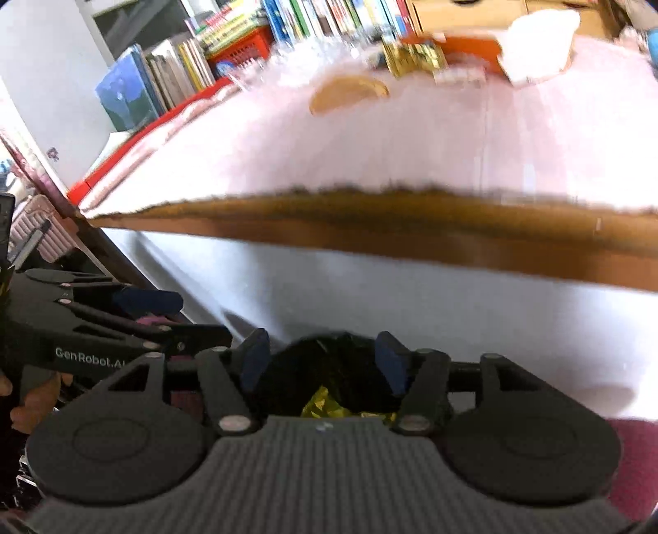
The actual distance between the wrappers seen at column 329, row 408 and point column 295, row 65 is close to 49.7 centimetres.
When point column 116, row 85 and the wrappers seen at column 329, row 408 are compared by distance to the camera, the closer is the wrappers seen at column 329, row 408.
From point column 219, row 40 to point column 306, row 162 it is 81.1 centimetres.
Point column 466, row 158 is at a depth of 13.0 centimetres.
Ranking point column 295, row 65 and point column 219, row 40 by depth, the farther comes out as point column 219, row 40.
